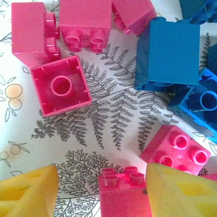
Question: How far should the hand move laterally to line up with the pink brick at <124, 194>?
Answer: 1.2 cm right.

